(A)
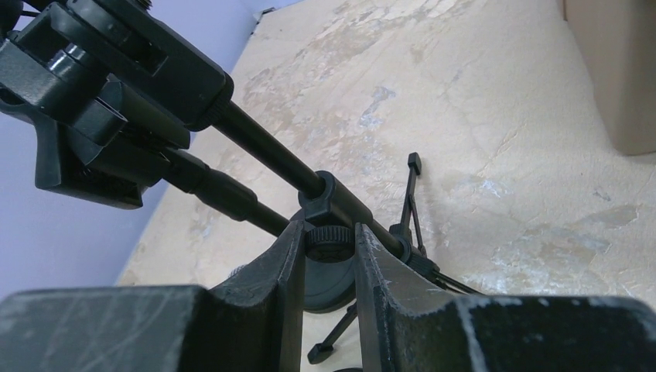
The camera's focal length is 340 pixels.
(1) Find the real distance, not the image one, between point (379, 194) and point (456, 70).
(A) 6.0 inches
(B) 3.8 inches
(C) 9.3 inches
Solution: A
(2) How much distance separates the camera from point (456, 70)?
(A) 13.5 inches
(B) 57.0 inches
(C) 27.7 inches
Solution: A
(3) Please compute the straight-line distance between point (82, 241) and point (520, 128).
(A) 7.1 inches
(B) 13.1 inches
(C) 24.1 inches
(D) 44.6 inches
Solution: C
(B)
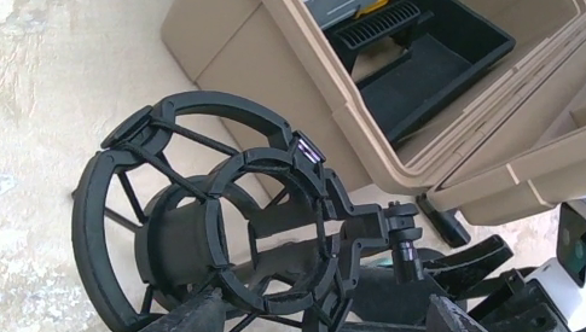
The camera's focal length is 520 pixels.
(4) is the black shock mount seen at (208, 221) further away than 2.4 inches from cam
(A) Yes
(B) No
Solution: A
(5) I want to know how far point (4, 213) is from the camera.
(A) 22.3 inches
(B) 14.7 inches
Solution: B
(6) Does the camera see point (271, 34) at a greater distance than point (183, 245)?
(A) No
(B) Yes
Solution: B
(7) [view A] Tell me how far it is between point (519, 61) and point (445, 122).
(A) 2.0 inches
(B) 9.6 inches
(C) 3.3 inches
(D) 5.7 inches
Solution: C
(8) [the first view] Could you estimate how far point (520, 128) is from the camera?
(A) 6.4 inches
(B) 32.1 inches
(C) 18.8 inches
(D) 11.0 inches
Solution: D
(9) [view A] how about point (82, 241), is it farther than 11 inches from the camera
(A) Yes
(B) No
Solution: A
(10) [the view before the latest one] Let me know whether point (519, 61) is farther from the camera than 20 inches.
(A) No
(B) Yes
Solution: A
